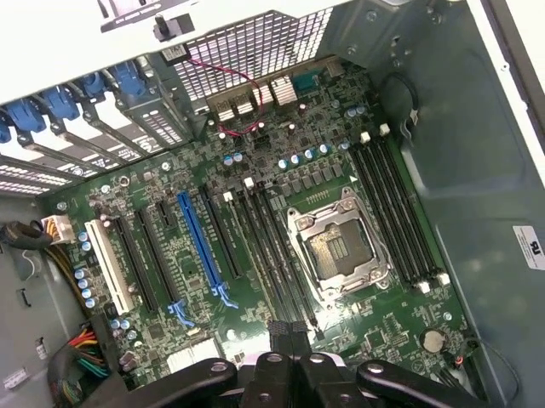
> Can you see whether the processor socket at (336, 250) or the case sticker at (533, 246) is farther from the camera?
processor socket
